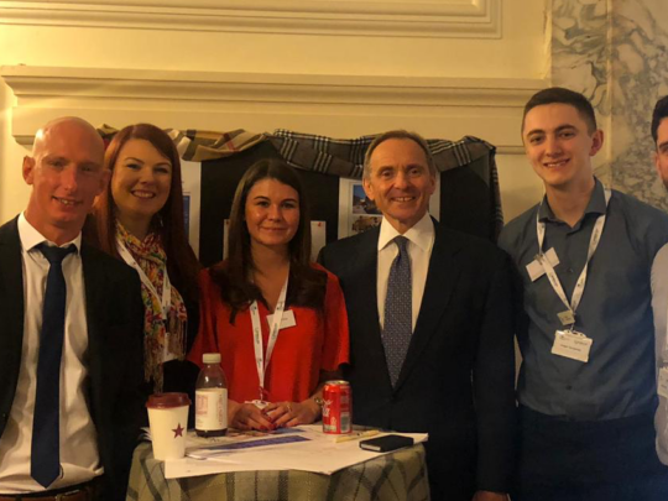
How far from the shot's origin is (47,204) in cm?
175

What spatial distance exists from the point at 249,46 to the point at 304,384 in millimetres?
1735

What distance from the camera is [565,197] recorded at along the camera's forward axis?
225 centimetres

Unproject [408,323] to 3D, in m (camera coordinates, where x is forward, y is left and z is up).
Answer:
(2.11, -0.23, -0.23)

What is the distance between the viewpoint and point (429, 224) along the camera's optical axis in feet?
7.26

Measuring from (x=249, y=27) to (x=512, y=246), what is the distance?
5.25 ft

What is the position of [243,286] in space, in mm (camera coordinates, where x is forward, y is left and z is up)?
(2093, 278, -112)

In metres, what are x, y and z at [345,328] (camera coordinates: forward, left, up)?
(2.10, -0.04, -0.24)

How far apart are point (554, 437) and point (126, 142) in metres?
1.62

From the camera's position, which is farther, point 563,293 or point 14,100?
point 14,100

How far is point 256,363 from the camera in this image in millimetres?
2037

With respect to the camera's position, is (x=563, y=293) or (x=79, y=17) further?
(x=79, y=17)

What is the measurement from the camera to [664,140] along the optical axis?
6.74 ft

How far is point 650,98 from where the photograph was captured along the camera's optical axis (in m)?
3.09

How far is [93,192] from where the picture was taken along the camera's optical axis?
1.81 meters

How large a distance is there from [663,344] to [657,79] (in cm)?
156

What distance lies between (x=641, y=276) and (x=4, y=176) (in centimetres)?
254

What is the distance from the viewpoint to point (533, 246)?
90.4 inches

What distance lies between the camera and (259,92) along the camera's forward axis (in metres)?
3.09

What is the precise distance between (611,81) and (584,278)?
136cm

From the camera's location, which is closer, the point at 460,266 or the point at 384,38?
the point at 460,266
